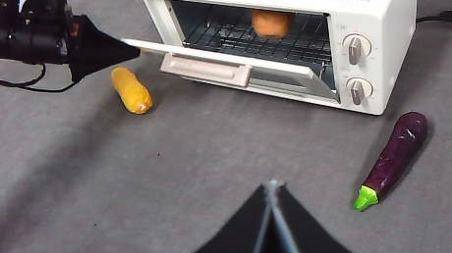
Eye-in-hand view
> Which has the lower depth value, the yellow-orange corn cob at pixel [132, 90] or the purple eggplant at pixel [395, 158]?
the purple eggplant
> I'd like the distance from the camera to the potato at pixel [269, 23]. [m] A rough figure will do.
0.62 metres
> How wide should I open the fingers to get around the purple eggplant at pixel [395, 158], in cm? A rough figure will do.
4 centimetres
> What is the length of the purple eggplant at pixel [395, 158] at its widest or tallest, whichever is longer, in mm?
152 millimetres
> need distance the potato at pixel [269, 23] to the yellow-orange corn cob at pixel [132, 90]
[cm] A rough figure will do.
28 centimetres
